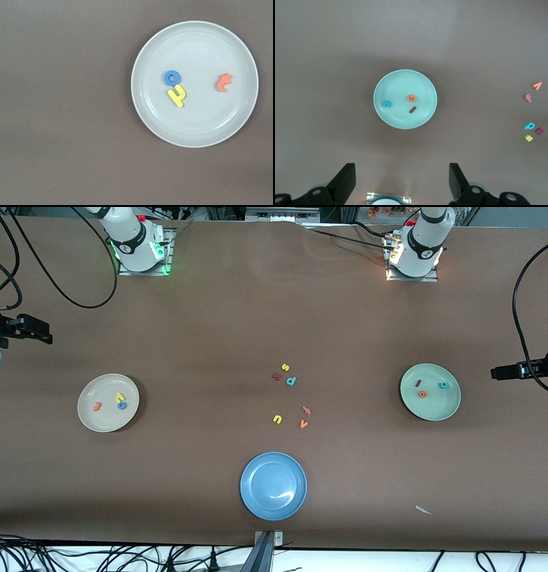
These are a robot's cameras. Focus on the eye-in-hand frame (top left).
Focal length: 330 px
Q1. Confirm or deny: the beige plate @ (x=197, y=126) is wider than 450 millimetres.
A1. no

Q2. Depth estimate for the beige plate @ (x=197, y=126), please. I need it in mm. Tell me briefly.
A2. Estimated at 555 millimetres.

